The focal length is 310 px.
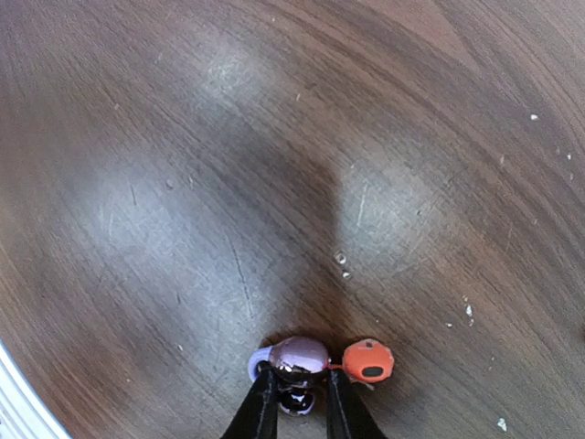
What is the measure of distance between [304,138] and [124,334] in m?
0.104

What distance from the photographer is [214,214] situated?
0.102 m

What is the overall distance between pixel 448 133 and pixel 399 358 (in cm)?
7.8

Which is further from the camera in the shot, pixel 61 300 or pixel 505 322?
pixel 61 300

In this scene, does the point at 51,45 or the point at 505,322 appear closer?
the point at 505,322

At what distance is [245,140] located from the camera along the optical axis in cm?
10.0

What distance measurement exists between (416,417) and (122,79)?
0.179m

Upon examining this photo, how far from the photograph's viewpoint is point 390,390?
3.80 inches

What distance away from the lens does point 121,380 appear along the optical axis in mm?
109

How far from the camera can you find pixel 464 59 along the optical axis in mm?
91

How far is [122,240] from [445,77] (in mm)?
133

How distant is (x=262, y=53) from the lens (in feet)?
0.325

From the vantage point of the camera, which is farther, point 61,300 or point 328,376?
point 61,300

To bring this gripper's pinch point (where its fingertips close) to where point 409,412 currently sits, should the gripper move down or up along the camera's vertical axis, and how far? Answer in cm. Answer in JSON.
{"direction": "down", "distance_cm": 1.8}

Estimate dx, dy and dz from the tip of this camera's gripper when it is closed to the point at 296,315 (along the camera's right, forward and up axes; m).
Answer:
(-0.002, 0.007, 0.022)

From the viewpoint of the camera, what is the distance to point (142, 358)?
107 millimetres

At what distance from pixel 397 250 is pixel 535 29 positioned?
0.113 meters

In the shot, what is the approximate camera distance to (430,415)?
0.095 m

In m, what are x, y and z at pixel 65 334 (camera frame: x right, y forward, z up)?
(-0.110, 0.112, -0.055)

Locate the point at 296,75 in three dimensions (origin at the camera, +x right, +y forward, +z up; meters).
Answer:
(0.000, 0.098, 0.048)

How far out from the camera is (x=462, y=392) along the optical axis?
0.093 m

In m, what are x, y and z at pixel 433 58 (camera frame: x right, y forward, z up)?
(0.048, 0.092, 0.056)

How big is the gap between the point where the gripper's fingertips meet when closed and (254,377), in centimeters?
1.8

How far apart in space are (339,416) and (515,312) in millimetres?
74

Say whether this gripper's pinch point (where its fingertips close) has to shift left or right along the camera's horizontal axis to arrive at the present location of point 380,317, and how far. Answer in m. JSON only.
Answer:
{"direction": "right", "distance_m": 0.026}
